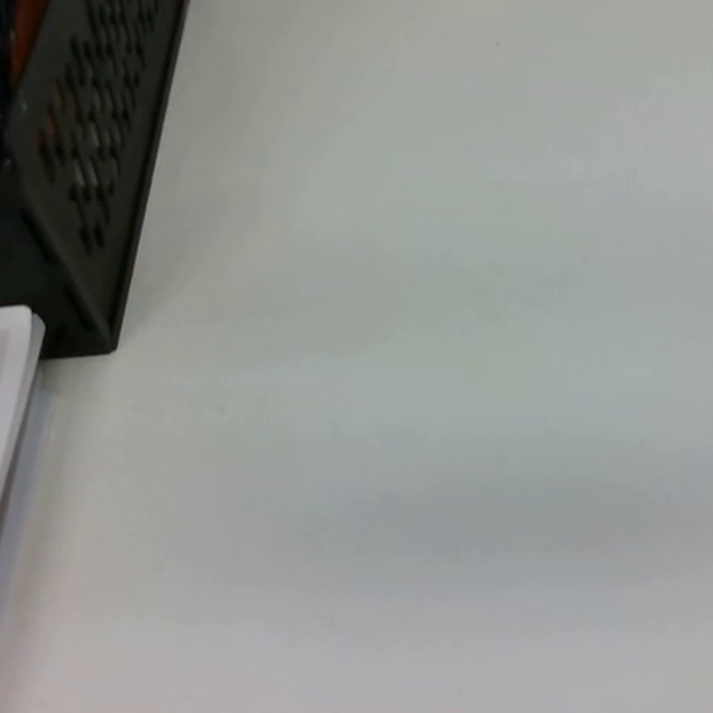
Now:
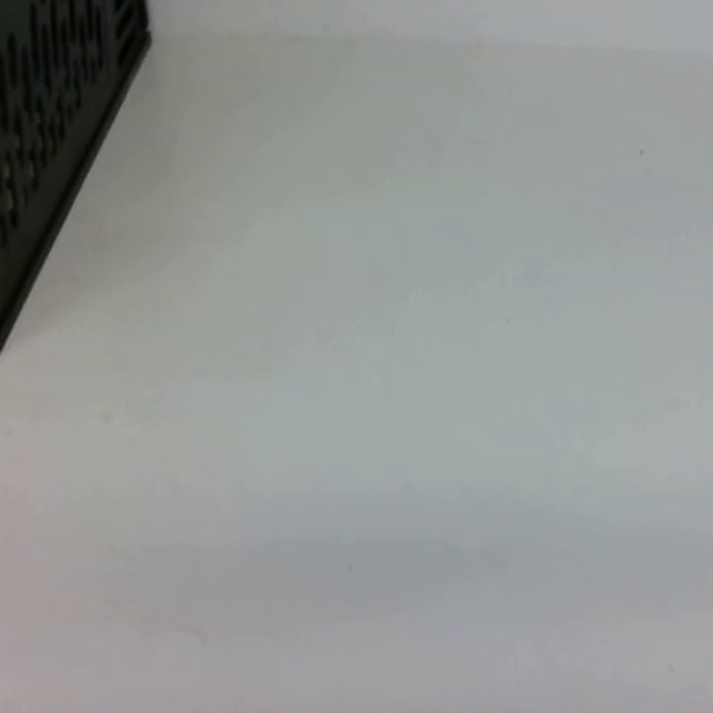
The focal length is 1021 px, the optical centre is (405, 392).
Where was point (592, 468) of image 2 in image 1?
[677, 420]
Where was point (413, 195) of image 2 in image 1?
[483, 113]
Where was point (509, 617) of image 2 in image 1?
[606, 583]
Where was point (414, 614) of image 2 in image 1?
[519, 586]
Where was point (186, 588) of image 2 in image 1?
[316, 577]
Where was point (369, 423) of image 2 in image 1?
[461, 390]
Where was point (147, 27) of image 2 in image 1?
out of view
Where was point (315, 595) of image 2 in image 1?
[429, 575]
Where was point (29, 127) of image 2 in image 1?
[104, 118]
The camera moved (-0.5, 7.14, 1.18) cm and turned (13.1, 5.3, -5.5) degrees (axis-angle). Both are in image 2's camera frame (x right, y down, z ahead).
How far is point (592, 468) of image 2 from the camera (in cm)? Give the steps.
In image 1: (677, 420)
Lens distortion: small
Without the rotation = (677, 420) rotated by (-13.1, -5.3, 5.5) degrees = (570, 678)
Disparity in y = 678 - 468 = 210 px
Pixels from centre = 678 - 392 = 286 px
Depth = (focal length × move down - pixels from centre × move ahead) / disparity = (1021 × 7.14 - 286 × 1.18) / 210 = (7289.94 - 337.48) / 210 = 6952.46 / 210 = 33.1 cm
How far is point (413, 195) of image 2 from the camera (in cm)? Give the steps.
In image 1: (483, 113)
Lens distortion: small
Without the rotation = (483, 113) rotated by (-13.1, -5.3, 5.5) degrees = (401, 357)
Disparity in y = 357 - 195 = 162 px
Pixels from centre = 357 - 392 = -35 px
Depth = (focal length × move down - pixels from centre × move ahead) / disparity = (1021 × 7.14 - (-35) × 1.18) / 162 = (7289.94 - (-41.3)) / 162 = 7331.24 / 162 = 45.3 cm
